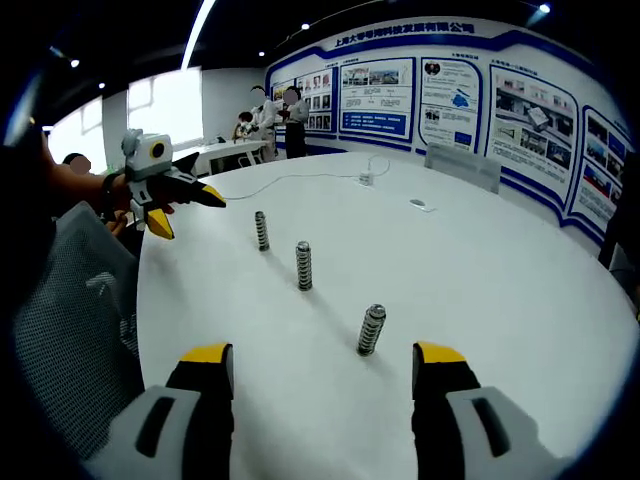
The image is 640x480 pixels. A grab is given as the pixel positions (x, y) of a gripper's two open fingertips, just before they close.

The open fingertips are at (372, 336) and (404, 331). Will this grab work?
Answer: No

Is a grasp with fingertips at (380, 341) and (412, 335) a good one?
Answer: No

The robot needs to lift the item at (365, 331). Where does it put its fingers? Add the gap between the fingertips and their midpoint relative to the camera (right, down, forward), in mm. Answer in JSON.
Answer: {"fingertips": [[342, 318], [398, 350]], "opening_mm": 55, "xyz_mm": [37, 71, 156]}

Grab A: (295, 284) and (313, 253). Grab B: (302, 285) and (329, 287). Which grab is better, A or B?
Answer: A

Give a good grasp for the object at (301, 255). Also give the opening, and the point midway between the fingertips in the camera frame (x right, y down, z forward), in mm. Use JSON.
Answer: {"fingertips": [[292, 266], [315, 269]], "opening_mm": 26, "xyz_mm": [-21, 24, 227]}

